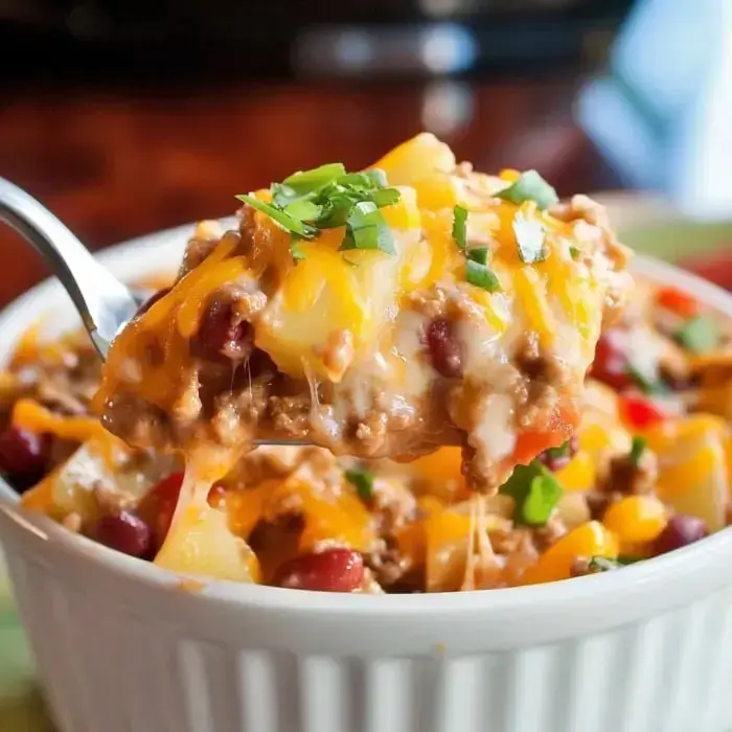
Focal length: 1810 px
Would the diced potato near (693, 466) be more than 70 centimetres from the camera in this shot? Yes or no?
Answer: No
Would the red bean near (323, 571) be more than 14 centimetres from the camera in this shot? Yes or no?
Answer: Yes
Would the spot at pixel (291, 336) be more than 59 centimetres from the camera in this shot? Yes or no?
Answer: No
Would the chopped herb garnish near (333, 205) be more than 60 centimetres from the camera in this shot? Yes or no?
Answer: No
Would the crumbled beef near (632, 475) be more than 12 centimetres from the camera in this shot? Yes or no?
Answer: Yes
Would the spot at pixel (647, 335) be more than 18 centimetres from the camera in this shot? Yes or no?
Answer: Yes
